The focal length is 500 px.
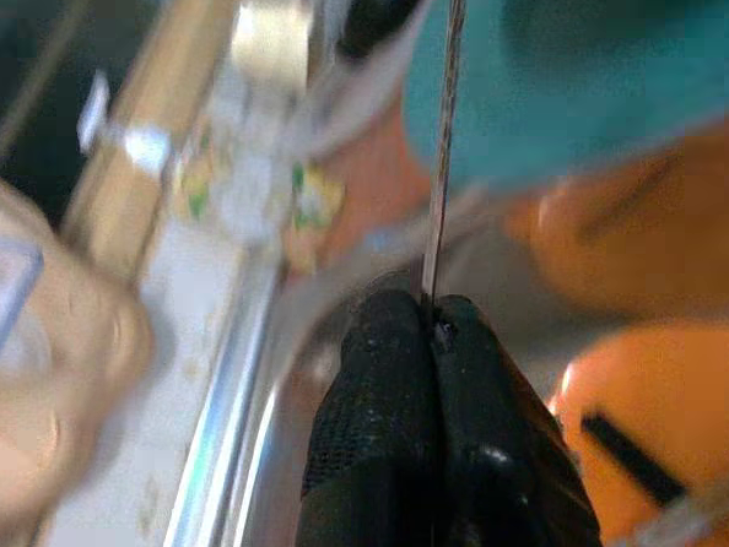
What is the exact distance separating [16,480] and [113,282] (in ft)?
0.49

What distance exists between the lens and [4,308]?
0.33 m

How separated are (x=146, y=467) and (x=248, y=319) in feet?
0.45

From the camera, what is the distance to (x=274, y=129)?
0.51 m

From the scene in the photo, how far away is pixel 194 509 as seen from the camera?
1.211 feet

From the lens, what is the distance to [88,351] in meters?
0.37

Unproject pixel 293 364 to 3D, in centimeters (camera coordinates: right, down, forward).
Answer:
(-4.9, 6.4, 34.7)

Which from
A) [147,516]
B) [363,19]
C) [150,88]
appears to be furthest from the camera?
[150,88]

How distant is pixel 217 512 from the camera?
359 mm

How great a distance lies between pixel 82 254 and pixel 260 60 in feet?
0.75

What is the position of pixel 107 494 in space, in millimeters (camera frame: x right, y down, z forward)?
(-192, 165, 371)

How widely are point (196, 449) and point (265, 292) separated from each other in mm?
135

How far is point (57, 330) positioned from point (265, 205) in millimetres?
178

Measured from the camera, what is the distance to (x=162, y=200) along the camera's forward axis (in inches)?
17.65

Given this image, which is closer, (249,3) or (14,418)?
(14,418)

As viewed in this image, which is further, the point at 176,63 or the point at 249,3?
the point at 176,63

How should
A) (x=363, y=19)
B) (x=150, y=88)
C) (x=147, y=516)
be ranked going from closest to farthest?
(x=363, y=19) < (x=147, y=516) < (x=150, y=88)

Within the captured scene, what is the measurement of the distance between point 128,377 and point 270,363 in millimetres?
122

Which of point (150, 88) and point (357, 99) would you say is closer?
point (357, 99)

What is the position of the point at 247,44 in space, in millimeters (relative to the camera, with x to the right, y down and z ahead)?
(-103, -201, 433)

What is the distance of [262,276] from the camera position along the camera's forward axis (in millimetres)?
433

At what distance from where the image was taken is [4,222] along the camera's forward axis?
0.37 meters

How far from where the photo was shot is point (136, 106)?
18.75 inches
